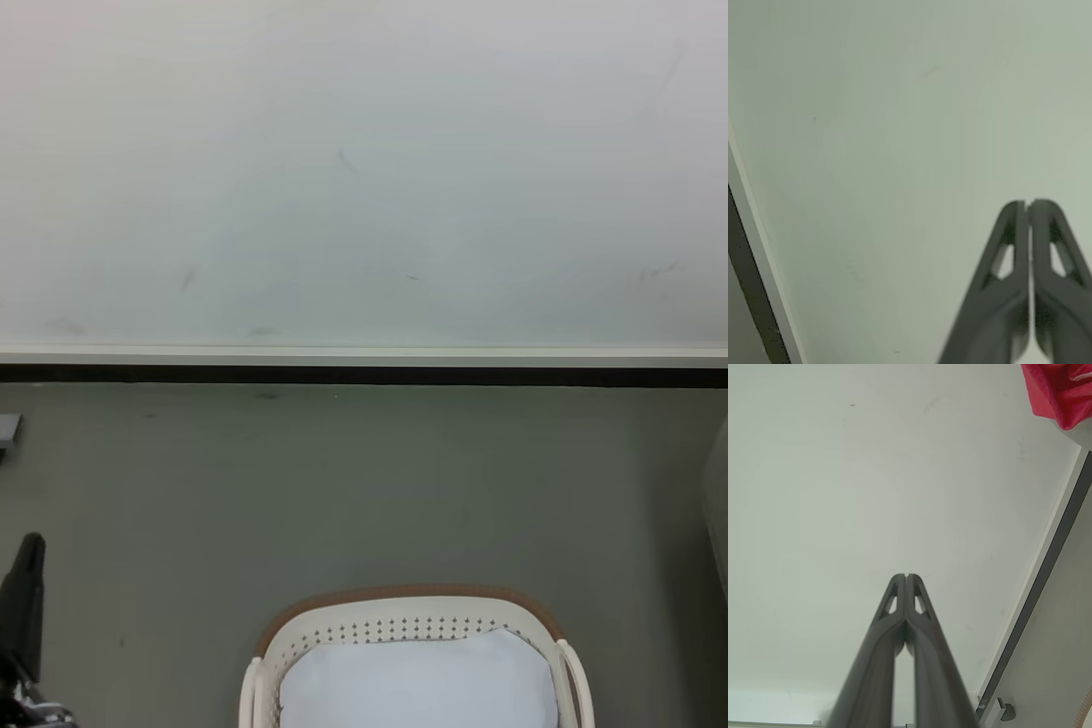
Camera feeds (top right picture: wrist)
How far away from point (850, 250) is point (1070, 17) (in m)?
0.509

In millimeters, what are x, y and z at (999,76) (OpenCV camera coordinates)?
(119, -141, 628)

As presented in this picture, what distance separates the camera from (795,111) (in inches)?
28.63

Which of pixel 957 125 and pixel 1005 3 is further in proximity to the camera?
pixel 957 125

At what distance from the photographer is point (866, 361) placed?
96.5cm

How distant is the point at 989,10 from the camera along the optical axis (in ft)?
1.936

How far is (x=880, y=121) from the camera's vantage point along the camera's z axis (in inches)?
27.67

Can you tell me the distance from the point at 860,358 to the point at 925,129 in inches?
20.14

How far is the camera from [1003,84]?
0.632 m

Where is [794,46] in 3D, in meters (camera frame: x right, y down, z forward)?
(-0.148, -0.181, 0.679)

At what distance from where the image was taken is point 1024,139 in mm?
663

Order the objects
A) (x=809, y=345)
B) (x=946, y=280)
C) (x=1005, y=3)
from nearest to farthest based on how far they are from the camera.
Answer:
(x=1005, y=3)
(x=946, y=280)
(x=809, y=345)

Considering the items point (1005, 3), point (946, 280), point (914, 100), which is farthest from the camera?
point (946, 280)

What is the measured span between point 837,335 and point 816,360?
0.094 meters

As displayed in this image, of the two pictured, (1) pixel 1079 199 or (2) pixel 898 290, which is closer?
(1) pixel 1079 199

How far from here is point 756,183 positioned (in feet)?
2.650

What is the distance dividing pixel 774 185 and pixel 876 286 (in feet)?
0.784

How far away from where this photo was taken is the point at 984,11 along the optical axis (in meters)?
0.593

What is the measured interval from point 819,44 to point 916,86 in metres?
0.137

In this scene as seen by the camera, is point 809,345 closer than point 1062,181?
No

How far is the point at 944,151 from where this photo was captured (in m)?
0.702

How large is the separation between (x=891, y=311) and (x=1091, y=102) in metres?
0.515

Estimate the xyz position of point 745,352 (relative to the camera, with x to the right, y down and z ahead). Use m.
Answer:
(-0.288, 0.307, 0.933)
